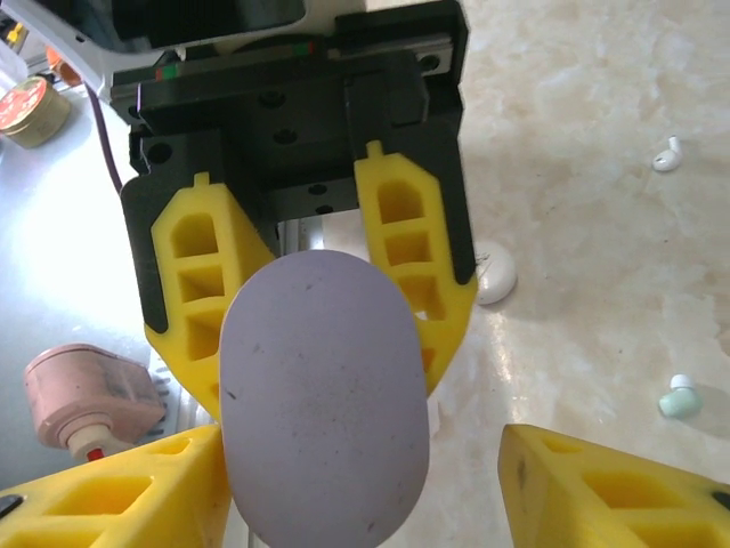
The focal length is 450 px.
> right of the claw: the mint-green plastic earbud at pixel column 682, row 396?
Yep.
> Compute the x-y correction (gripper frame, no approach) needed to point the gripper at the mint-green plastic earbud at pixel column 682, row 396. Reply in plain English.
To line the gripper up with the mint-green plastic earbud at pixel column 682, row 396 in its own frame, it should move 18.6 cm to the right and 10.3 cm down.
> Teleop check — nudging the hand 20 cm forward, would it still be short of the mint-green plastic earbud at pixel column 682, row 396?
Nope.
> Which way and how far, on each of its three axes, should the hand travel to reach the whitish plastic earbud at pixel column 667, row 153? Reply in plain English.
The whitish plastic earbud at pixel column 667, row 153 is 22.7 cm to the right, 1.2 cm up and 27.0 cm forward.
